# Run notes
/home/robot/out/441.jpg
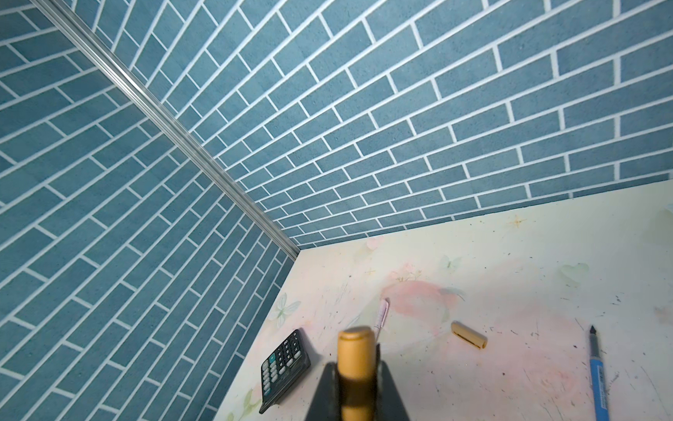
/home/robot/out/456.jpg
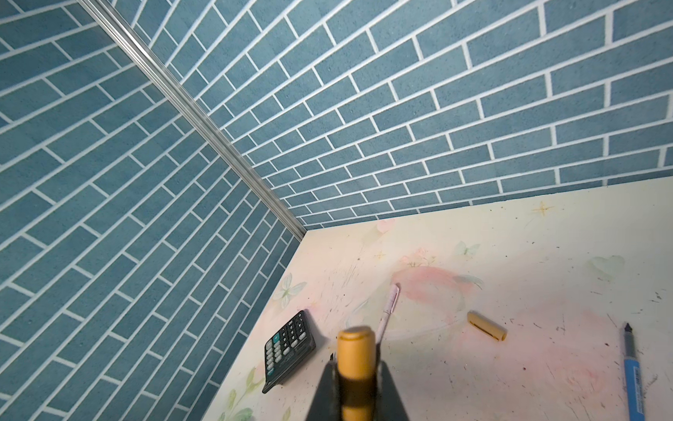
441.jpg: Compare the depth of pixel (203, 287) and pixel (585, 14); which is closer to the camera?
Pixel (585, 14).
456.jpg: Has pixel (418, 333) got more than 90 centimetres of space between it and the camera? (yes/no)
No.
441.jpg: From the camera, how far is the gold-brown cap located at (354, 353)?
Approx. 8.2 centimetres.
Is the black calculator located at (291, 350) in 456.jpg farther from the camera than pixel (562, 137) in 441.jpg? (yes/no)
Yes.
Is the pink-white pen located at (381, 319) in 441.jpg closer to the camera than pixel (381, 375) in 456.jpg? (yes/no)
No.
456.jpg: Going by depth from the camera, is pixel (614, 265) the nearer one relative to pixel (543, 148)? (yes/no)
Yes.
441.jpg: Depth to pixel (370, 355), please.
Approx. 8.3 centimetres.
